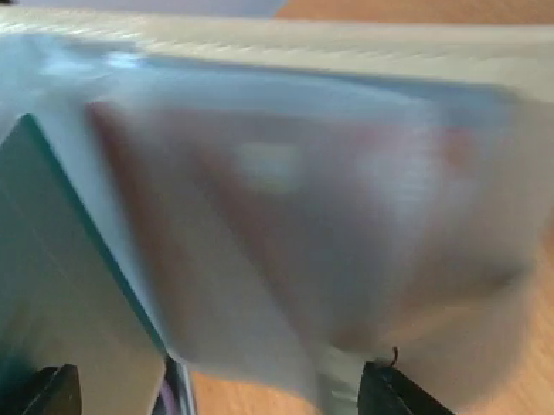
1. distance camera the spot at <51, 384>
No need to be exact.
8 centimetres
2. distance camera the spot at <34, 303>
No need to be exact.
9 centimetres
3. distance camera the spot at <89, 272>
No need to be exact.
11 centimetres
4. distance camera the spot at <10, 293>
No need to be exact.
8 centimetres
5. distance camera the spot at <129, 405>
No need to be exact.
13 centimetres
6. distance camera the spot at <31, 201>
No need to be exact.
8 centimetres
